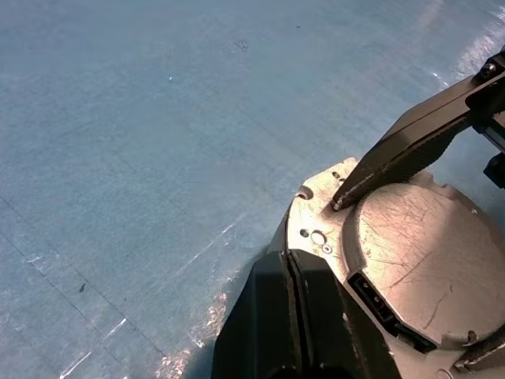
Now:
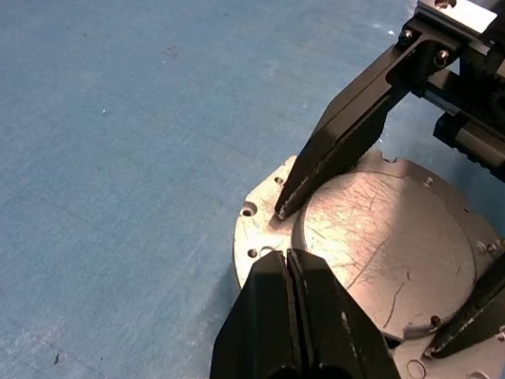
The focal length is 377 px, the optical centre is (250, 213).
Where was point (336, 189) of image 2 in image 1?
[393, 194]
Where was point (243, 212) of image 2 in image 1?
[298, 195]
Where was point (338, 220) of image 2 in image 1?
[392, 222]
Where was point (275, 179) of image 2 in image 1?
[333, 173]
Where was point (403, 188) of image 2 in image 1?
[453, 209]
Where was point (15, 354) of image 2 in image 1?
[44, 273]
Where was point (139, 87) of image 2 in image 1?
[208, 66]
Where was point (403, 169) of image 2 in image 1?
[453, 194]
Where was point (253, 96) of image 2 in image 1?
[311, 104]
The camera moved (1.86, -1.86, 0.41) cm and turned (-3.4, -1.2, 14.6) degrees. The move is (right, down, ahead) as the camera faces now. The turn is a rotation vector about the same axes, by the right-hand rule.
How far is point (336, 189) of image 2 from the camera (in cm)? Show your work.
In image 1: (393, 194)
Lens distortion: small
Corrected for the turn = (393, 194) rotated by (3.4, 1.2, -14.6) degrees = (391, 134)
Parallax in x = 391 - 336 = 55 px
Pixels from centre = 391 - 250 = 141 px
Depth = (focal length · move right - pixels from centre · move ahead) / parallax = (377 · 1.86 - 141 · 0.41) / 55 = (701.22 - 57.81) / 55 = 643.41 / 55 = 11.7 cm
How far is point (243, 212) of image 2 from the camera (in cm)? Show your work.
In image 1: (298, 195)
Lens distortion: small
Corrected for the turn = (298, 195) rotated by (3.4, 1.2, -14.6) degrees = (297, 160)
Parallax in x = 297 - 243 = 54 px
Pixels from centre = 297 - 250 = 47 px
Depth = (focal length · move right - pixels from centre · move ahead) / parallax = (377 · 1.86 - 47 · 0.41) / 54 = (701.22 - 19.27) / 54 = 681.95 / 54 = 12.6 cm
